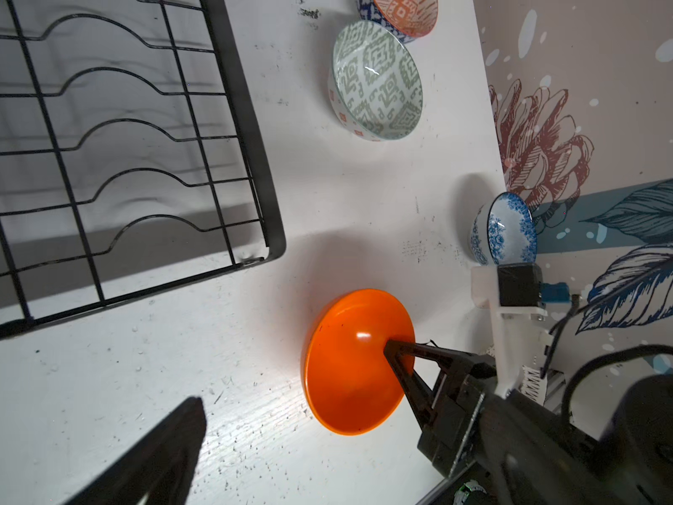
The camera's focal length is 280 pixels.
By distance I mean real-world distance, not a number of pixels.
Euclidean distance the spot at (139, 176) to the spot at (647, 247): 0.637 m.
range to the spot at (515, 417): 0.079 m.
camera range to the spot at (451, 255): 0.410 m.
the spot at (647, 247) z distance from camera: 0.404 m.
